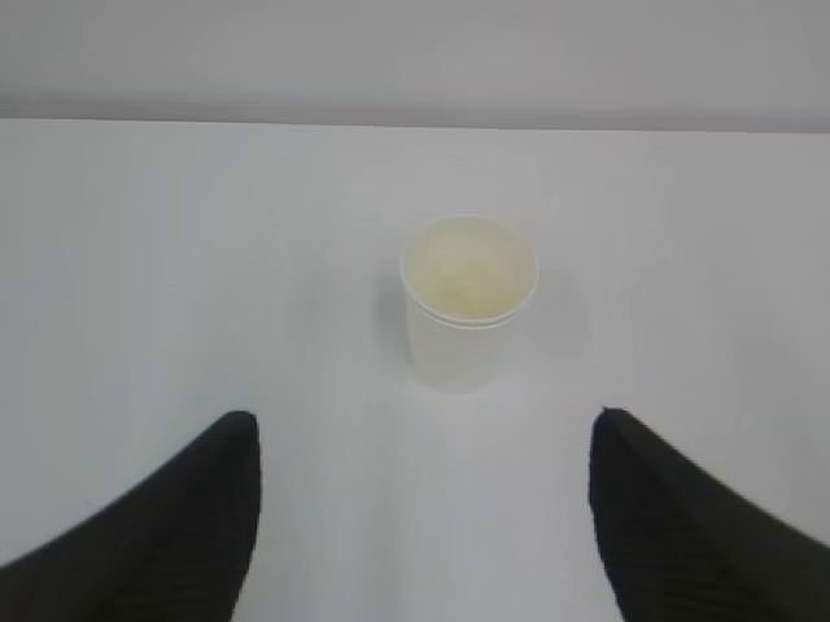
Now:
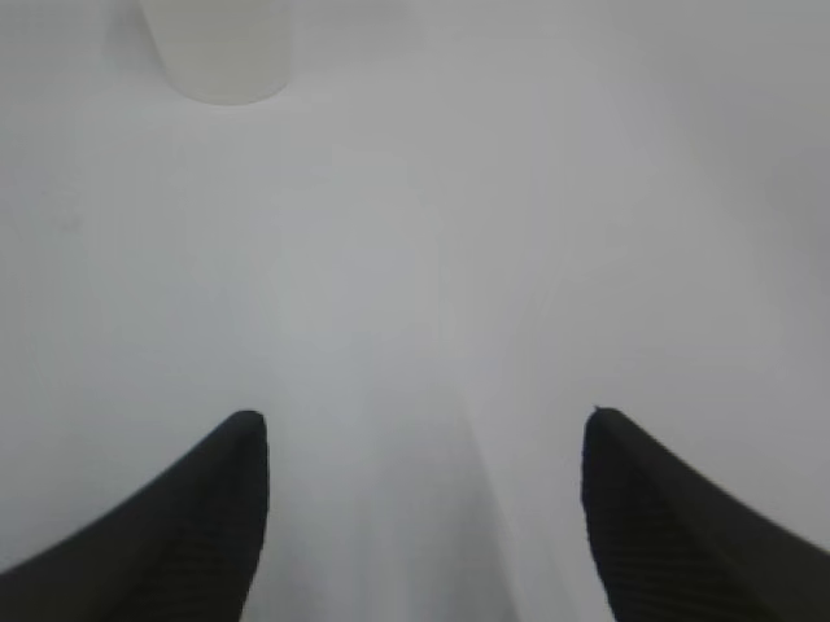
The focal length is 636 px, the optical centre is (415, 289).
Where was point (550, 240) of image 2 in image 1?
hidden
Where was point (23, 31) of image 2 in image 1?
[303, 307]
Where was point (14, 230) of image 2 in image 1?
[298, 495]
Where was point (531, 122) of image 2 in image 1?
hidden
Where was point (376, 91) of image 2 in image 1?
[541, 397]
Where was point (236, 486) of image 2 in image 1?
on the gripper
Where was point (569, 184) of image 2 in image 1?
hidden
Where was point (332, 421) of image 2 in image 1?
out of view
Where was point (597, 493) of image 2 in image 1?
on the gripper
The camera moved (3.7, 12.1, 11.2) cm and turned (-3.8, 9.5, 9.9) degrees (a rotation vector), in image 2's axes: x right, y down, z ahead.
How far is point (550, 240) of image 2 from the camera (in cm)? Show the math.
Same point in image 1: hidden, so can't triangulate
Depth: about 23.9 cm
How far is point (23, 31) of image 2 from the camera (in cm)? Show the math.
Same point in image 1: (303, 307)
Lens distortion: small
With the camera's turn undone = (303, 307) rotated by (3.8, -9.5, -9.9) degrees = (192, 294)
Parallax in y = 294 - 31 = 263 px
Pixels from centre = 294 - 289 = 5 px
Depth = (focal length * move down - pixels from centre * move ahead) / parallax = (636 * 12.1 - 5 * 11.2) / 263 = (7695.6 - 56) / 263 = 7639.6 / 263 = 29.0 cm
